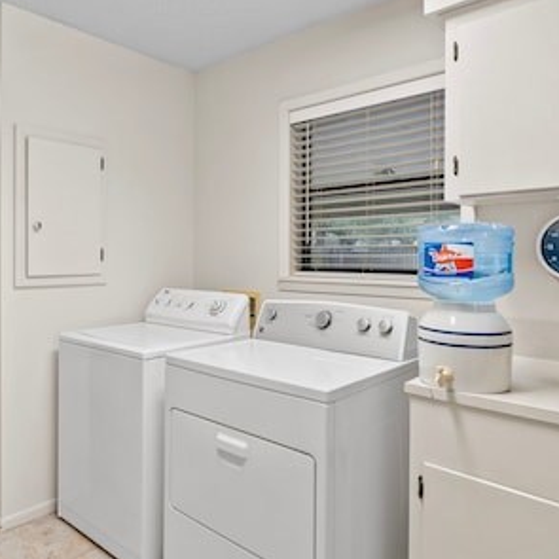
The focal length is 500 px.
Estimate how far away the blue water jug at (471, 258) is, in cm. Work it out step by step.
Edges: (416, 262), (514, 262)
True size ≈ 31.0 cm
Size in the image = 514 − 416 = 98 px
Depth = focal length × true size / size in the image = 500 × 31.0 / 98 = 158.2 cm
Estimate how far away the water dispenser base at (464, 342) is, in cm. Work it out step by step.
Edges: (417, 349), (513, 349)
True size ≈ 27.9 cm
Size in the image = 513 − 417 = 96 px
Depth = focal length × true size / size in the image = 500 × 27.9 / 96 = 145.3 cm
